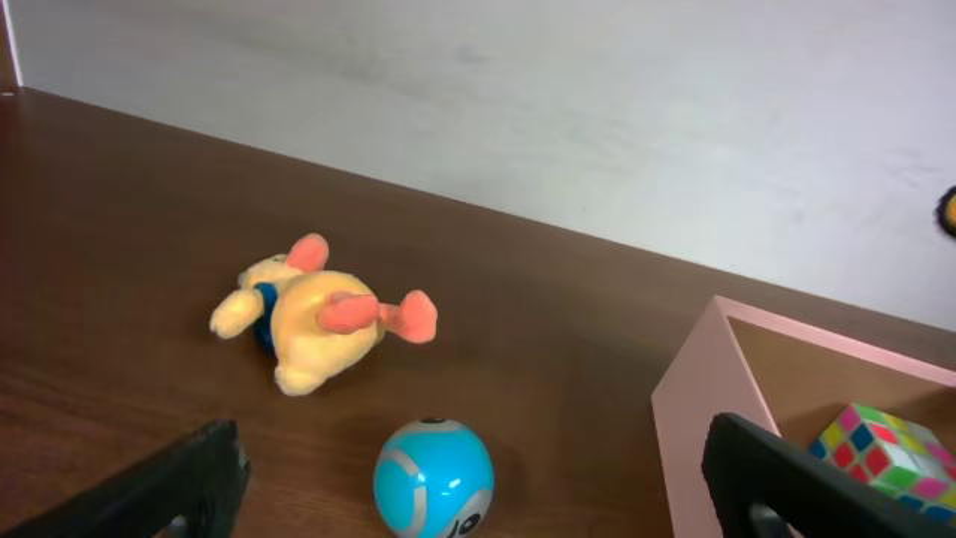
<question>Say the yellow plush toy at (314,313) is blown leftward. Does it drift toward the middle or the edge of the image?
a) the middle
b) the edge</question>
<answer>b) the edge</answer>
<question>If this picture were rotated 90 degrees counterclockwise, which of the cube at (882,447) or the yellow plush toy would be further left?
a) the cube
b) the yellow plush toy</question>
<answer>b) the yellow plush toy</answer>
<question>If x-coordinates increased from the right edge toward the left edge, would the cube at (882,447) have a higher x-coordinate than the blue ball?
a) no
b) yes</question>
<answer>a) no</answer>
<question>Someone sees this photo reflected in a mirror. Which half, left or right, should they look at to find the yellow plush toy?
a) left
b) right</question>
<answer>b) right</answer>
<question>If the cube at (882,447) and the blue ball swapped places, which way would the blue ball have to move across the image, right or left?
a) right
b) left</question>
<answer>a) right</answer>
